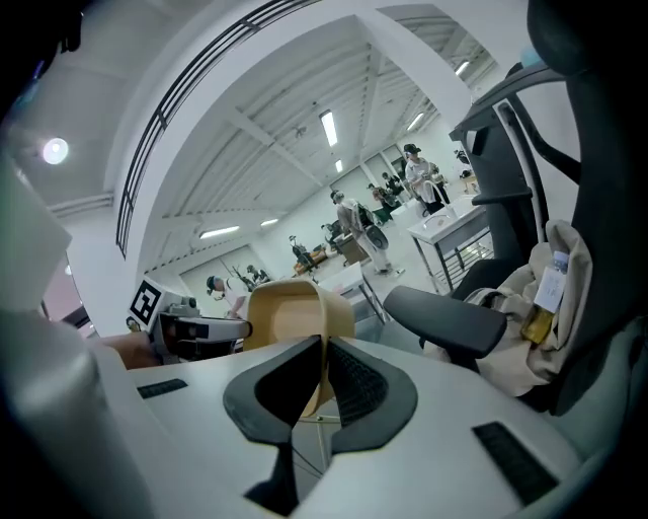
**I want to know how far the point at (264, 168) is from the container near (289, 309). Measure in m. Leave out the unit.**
3.27

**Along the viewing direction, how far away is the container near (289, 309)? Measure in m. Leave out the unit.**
0.18

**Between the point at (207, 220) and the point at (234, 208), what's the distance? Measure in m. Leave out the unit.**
0.87

